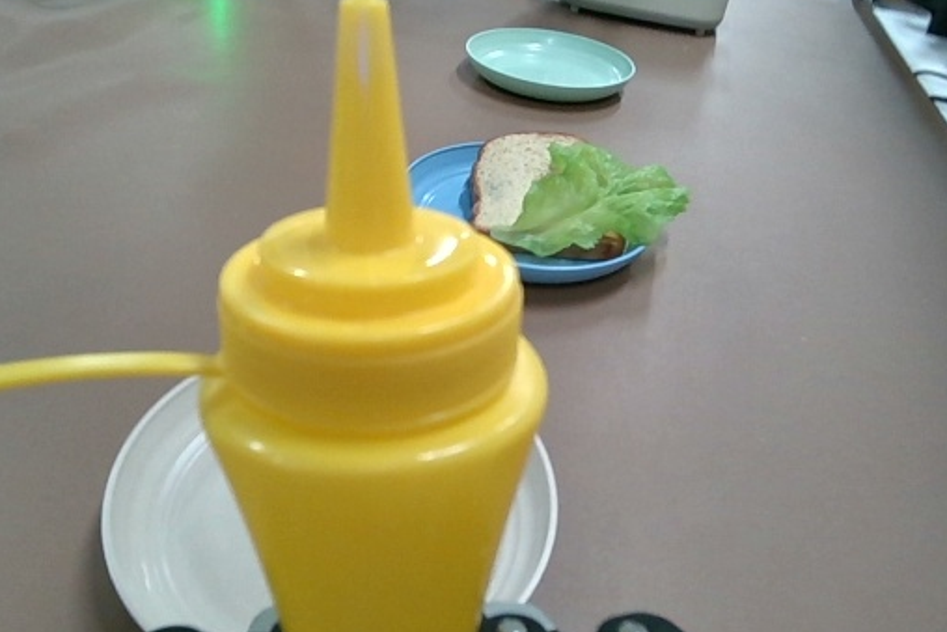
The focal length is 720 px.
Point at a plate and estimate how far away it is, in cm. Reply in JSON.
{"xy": [185, 567], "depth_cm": 29.8}
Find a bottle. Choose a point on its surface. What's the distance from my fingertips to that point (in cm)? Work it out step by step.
Where the fingertips would meet: pixel (400, 577), depth: about 16.4 cm
Bottle: pixel (371, 412), depth: about 8.0 cm
Ahead = object depth - fingertip depth = 8.0 - 16.4 = -8.4 cm
Right of the fingertips: about 0.2 cm
Down from the fingertips: about -4.9 cm
Distance = sqrt(ahead^2 + right^2 + down^2) = sqrt((-8.4)^2 + 0.2^2 + (-4.9)^2) = 9.7 cm
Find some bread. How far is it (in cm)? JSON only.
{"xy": [511, 161], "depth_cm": 58.6}
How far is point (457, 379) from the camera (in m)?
0.081
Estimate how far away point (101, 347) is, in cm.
41.0
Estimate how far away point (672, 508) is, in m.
0.362
